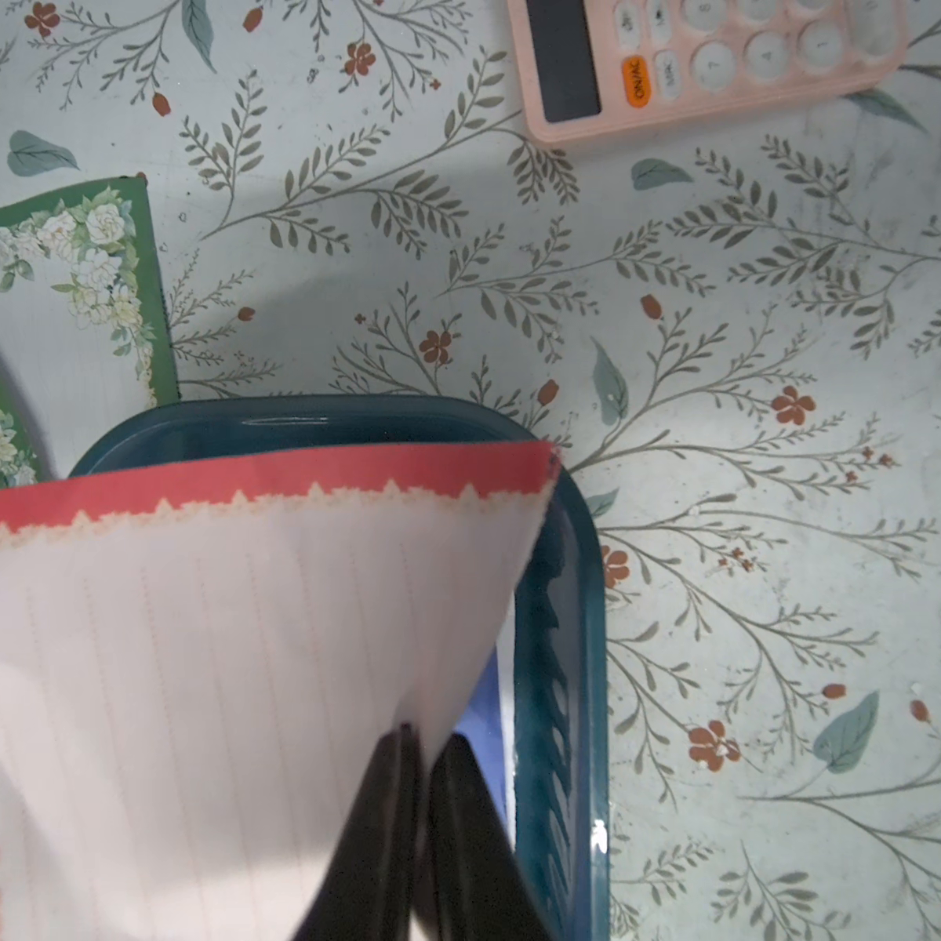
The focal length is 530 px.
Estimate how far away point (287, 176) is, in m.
0.218
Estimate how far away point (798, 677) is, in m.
0.205
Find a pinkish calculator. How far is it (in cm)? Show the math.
Location: (621, 63)
Endpoints: (519, 72), (889, 72)
Span in the image = 889 − 519 = 370 px
Physical span ≈ 13.7 cm
Depth = focal length × physical span ÷ span in the image = 530 × 13.7 ÷ 370 = 19.6 cm
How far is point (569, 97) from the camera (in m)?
0.194
